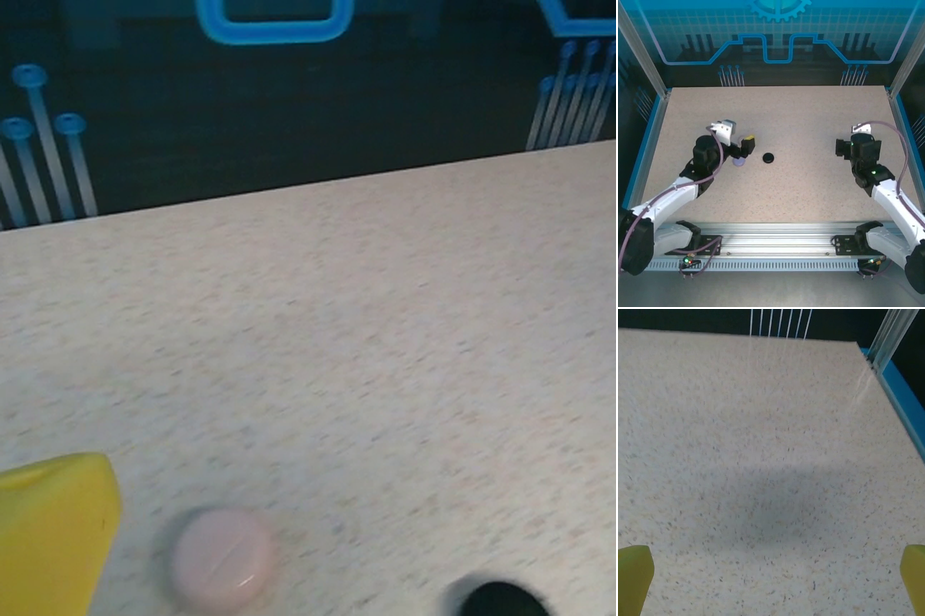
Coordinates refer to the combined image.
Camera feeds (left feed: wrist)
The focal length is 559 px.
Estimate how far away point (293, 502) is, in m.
0.307
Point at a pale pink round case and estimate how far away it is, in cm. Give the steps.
Position in the image: (223, 559)
Opposite edges: (181, 535), (263, 586)
Size in pixels = √((263 − 181)² + (586 − 535)²) = 97 px
Actual size ≈ 4.7 cm
Depth = focal length × actual size ÷ size in pixels = 559 × 4.7 ÷ 97 = 27.1 cm
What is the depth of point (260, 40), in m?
0.473
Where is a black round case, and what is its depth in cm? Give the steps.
Position in the image: (505, 604)
Opposite edges: (462, 603), (542, 603)
Size in pixels = 542 − 462 = 80 px
Actual size ≈ 3.8 cm
Depth = focal length × actual size ÷ size in pixels = 559 × 3.8 ÷ 80 = 26.6 cm
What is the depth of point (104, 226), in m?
0.482
